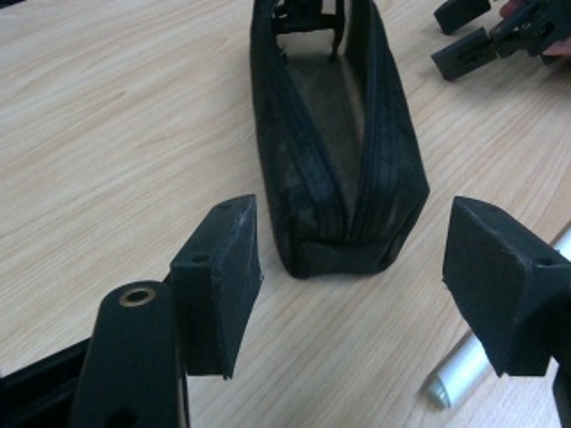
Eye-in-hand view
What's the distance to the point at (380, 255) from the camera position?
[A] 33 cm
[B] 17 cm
B

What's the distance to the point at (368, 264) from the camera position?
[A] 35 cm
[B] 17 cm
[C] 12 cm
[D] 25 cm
B

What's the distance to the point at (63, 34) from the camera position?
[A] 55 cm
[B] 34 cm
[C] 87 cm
B

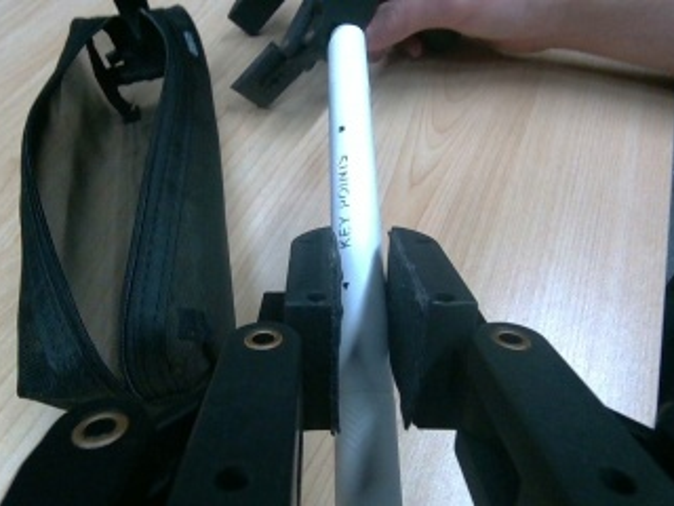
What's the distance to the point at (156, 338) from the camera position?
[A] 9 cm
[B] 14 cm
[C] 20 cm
B

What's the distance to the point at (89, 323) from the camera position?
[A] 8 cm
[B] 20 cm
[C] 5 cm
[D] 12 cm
B

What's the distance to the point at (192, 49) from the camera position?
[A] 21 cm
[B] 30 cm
A

